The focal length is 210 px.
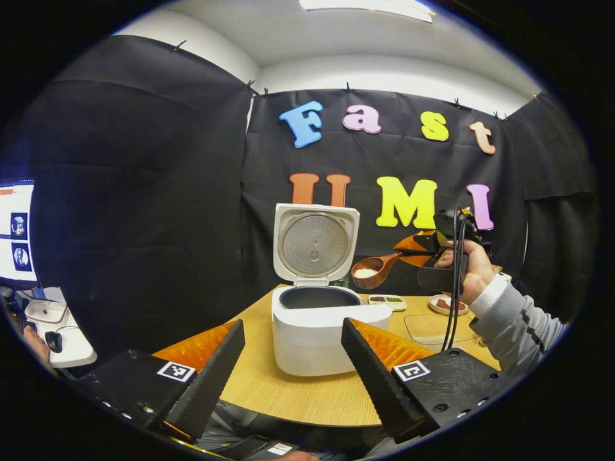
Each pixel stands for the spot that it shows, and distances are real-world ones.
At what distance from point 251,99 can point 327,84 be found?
56.8cm

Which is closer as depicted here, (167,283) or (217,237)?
(167,283)

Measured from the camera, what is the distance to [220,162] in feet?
3.14

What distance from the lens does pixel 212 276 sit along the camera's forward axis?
3.046 ft

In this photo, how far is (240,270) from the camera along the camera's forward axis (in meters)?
1.09

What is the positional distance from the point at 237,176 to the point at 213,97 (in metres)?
0.58

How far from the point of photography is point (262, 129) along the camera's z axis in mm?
1141

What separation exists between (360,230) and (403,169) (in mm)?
482

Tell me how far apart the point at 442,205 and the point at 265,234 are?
1031mm

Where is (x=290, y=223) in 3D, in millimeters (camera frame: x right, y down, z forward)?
(-42, -21, 510)

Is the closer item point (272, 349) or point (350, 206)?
point (272, 349)

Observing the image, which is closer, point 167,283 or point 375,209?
point 167,283

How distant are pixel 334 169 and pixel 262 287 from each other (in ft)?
2.85

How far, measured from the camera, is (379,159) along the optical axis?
42.16 inches

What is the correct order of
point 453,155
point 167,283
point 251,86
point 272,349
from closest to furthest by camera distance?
point 272,349 < point 167,283 < point 453,155 < point 251,86

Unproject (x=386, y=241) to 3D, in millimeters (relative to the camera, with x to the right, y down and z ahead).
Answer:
(430, 67, 1052)

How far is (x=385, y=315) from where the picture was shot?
31.4 centimetres

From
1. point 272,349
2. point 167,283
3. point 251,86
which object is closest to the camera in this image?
point 272,349

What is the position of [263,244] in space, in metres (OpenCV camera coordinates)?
(-0.241, 0.090, 1.102)

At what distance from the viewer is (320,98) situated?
3.712 ft

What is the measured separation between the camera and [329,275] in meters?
0.56

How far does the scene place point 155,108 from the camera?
0.57 meters

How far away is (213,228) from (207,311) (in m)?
0.49
